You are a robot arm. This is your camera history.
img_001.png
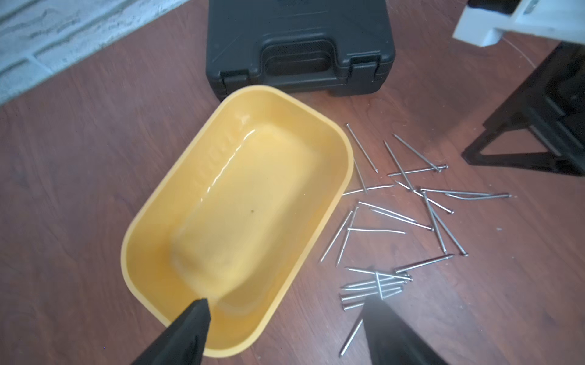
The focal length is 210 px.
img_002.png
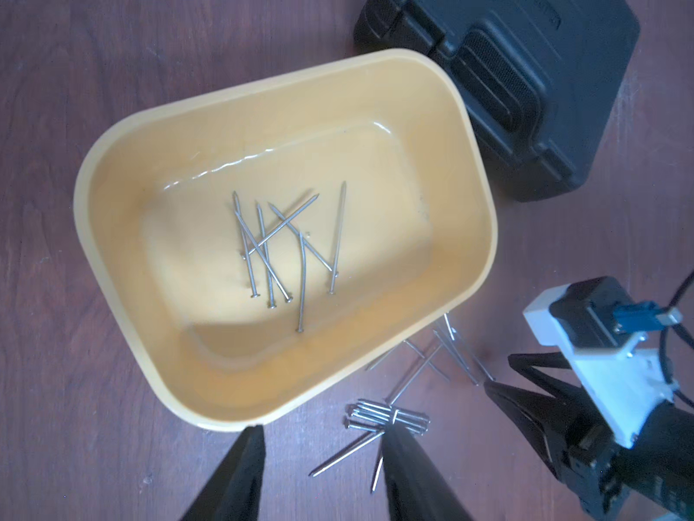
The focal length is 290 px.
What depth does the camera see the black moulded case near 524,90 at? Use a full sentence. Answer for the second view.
In camera coordinates, the black moulded case near 524,90 has a depth of 23.4 centimeters.
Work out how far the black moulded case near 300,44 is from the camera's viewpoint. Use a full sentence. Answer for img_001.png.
The camera is separated from the black moulded case near 300,44 by 25.1 centimeters.
